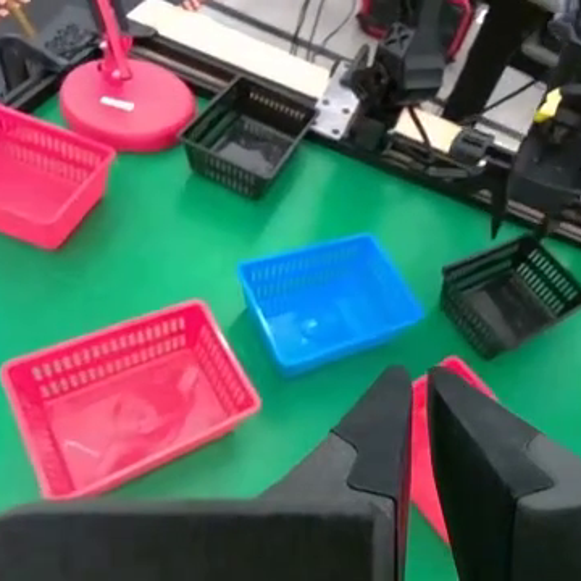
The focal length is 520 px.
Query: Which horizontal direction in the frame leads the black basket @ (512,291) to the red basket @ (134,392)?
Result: left
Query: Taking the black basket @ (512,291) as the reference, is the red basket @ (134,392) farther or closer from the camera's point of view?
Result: closer
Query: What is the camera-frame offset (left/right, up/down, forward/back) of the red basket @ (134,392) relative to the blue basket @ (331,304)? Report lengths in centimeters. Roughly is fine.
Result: left by 16 cm, down by 7 cm, back by 11 cm
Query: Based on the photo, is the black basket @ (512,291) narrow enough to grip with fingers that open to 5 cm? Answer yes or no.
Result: no
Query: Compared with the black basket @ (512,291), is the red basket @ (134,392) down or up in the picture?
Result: down
